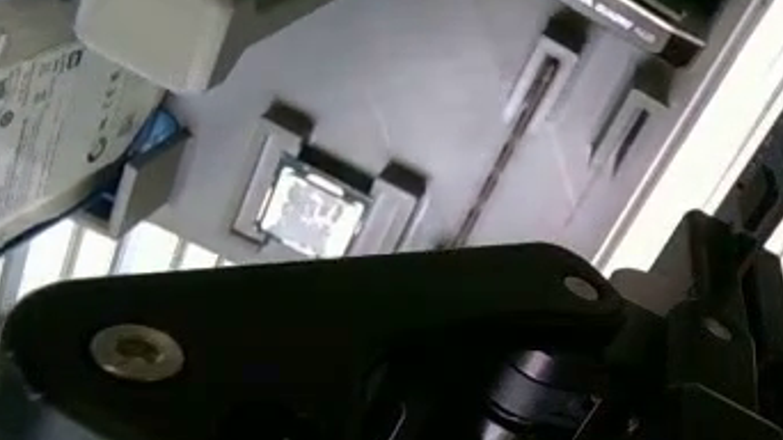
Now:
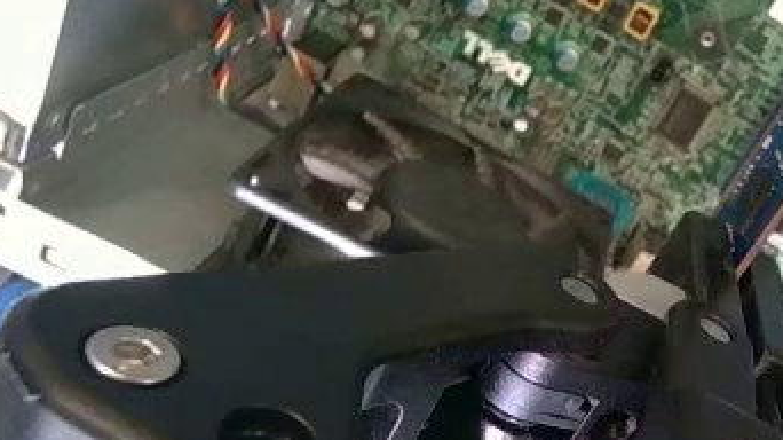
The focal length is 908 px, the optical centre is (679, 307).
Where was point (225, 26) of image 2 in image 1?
out of view
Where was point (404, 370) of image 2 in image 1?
on the gripper
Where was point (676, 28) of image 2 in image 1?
out of view
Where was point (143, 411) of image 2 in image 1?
on the gripper
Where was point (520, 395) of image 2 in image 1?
moved
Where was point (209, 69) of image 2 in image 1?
out of view
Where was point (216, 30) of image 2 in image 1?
out of view
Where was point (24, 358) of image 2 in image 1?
on the gripper
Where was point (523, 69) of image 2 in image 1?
out of view
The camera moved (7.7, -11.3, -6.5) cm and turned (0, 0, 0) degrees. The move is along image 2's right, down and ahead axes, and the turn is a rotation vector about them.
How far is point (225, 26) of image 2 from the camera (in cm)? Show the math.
Match in image 1: out of view, so can't triangulate
Estimated depth ≈ 25.8 cm
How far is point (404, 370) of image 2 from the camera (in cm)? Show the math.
Match in image 1: it moves with the camera, so can't triangulate
Estimated depth ≈ 8.7 cm
